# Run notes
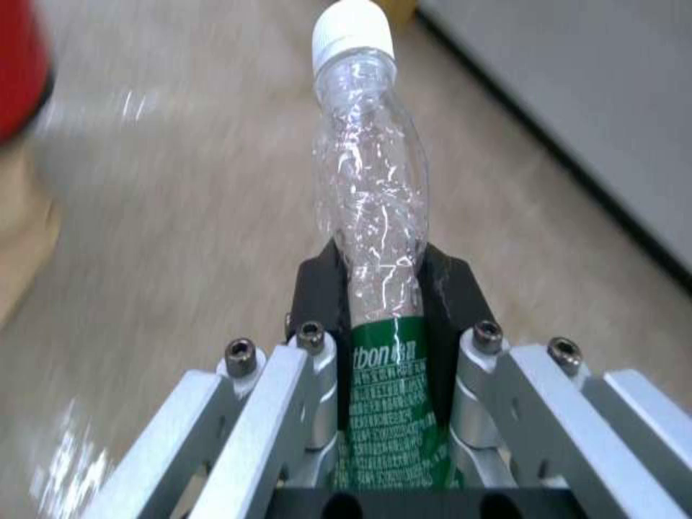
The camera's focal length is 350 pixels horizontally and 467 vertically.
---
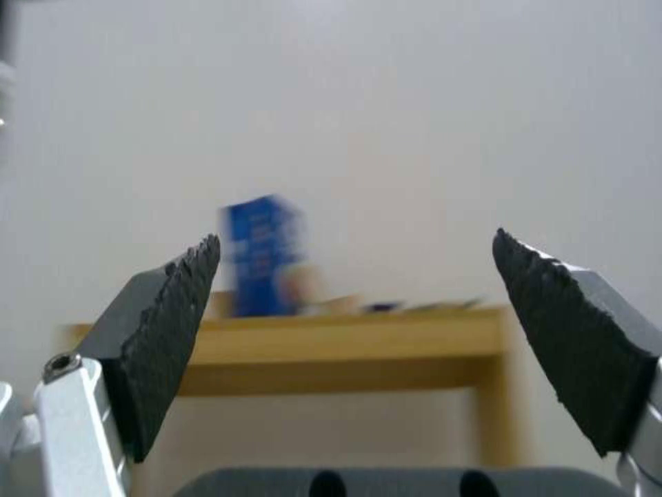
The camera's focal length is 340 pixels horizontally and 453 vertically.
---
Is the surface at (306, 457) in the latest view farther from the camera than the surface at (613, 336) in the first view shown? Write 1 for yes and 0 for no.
1

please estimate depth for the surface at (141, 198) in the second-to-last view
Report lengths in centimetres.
41.7 cm

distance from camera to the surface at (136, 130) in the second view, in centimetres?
158.3 cm

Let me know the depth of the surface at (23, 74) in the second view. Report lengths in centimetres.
165.7 cm

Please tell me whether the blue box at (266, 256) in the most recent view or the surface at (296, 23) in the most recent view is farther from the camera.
the surface at (296, 23) in the most recent view

